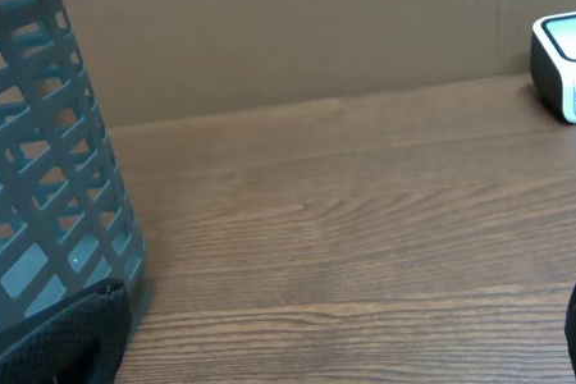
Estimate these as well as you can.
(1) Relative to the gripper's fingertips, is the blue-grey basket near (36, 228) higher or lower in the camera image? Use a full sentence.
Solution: In the camera image, the blue-grey basket near (36, 228) appears higher than the gripper's fingertips.
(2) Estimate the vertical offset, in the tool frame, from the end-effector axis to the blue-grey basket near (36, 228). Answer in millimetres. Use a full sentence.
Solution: The up/down move of the end effector in its own frame that lines it up with the blue-grey basket near (36, 228) is 51 millimetres down.
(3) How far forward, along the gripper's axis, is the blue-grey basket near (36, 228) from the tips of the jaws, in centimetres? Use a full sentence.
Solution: The fingertips would draw level with the blue-grey basket near (36, 228) after a forward move of 9.7 centimetres.
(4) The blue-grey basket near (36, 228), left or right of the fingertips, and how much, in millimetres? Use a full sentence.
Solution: Relative to the jaws, the side-to-side position of the blue-grey basket near (36, 228) is 151 millimetres to the left.
